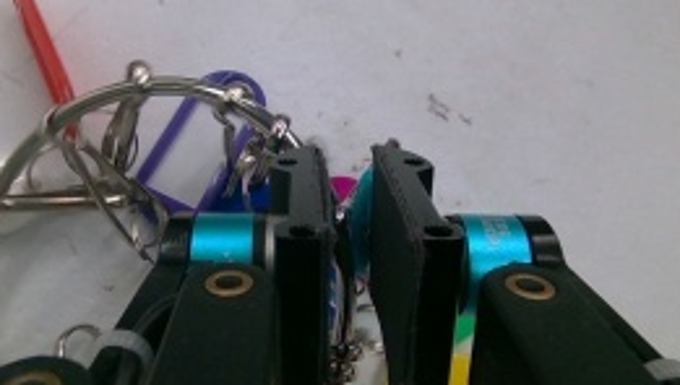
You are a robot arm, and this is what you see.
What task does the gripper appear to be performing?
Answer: The gripper appears to be grasping or picking up part of a bunch of metal rings and colourful items.
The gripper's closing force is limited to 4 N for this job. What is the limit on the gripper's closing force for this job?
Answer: 4 N
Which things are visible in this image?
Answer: The image shows a black gripper with bright blue parts, metal rings, a purple-blue plastic frame and a red object on a pale surface.
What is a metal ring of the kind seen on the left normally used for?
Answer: A metal ring of this kind is normally used for holding keys, tags or similar small items together.
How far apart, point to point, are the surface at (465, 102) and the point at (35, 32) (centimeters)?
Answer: 12.6
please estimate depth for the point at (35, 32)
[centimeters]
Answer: 13.5
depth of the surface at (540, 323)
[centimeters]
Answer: 6.6
